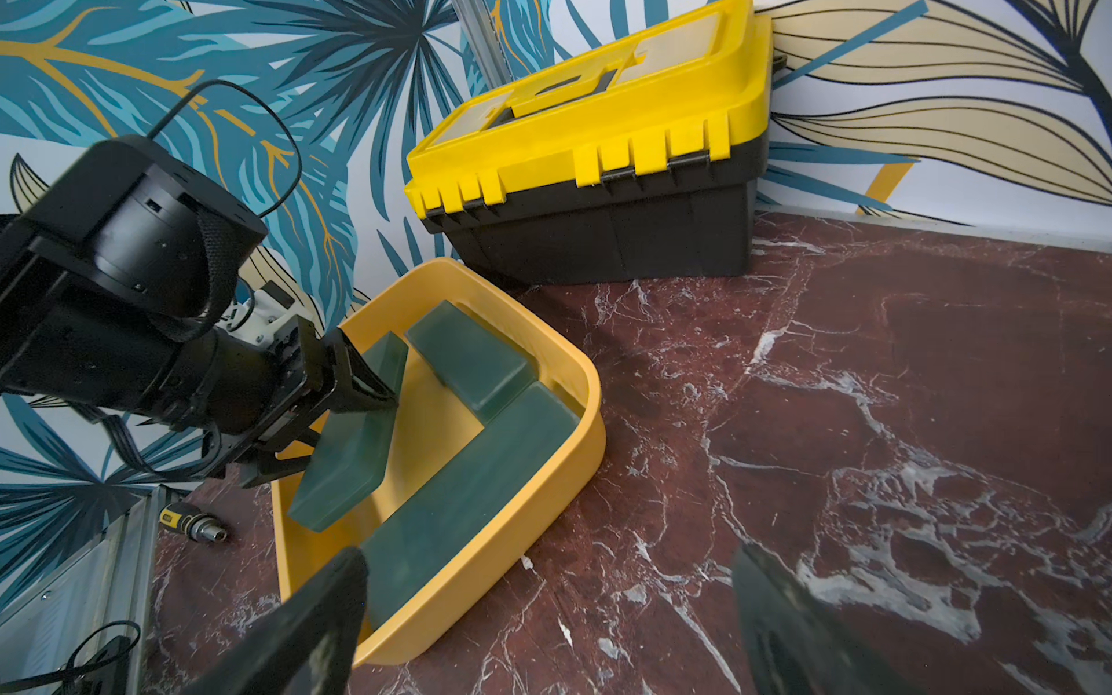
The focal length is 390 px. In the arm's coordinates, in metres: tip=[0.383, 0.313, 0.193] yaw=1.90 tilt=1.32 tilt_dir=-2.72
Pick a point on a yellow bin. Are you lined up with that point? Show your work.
Yellow bin: at (438, 425)
Spot straight below the gripper: below the picture
Error right in the picture ≈ -0.184 m
Error up in the picture ≈ 0.208 m
Picture right, in the arm's axes = (cos(yaw), sin(yaw)) = (cos(1.90), sin(1.90)) = (-0.323, 0.946)
Picture up, in the arm's axes = (-sin(yaw), cos(yaw)) = (-0.946, -0.323)
Move = error right × picture right + error up × picture up = -0.184 × (-0.323, 0.946) + 0.208 × (-0.946, -0.323) = (-0.137, -0.241) m
Goal = tip + move = (0.383, 0.313) + (-0.137, -0.241) = (0.246, 0.072) m
Distance to move = √((-0.137)² + (-0.241)²) = 0.277 m
Lined up (within 0.02 m)? 0.277 ≥ 0.02, so no
